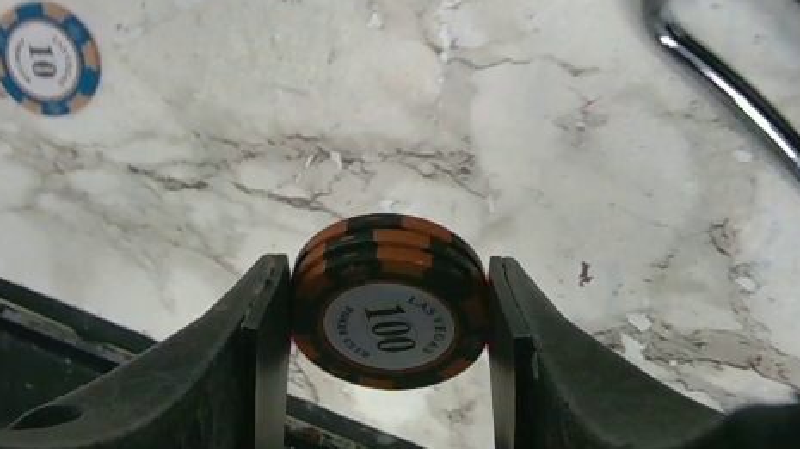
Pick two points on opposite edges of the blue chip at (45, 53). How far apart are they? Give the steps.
True size ≈ 3.9 cm
Endpoints: (45, 2), (45, 114)
Apparent size = 114 − 2 = 112 px
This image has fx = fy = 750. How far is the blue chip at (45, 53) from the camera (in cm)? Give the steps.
Depth = focal length × true size ÷ apparent size = 750 × 3.9 ÷ 112 = 26.1 cm
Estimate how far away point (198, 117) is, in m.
0.261
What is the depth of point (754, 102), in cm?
22.3
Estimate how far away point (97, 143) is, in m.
0.270
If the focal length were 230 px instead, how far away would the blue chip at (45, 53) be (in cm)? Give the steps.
Depth = focal length × true size ÷ apparent size = 230 × 3.9 ÷ 112 = 8.0 cm
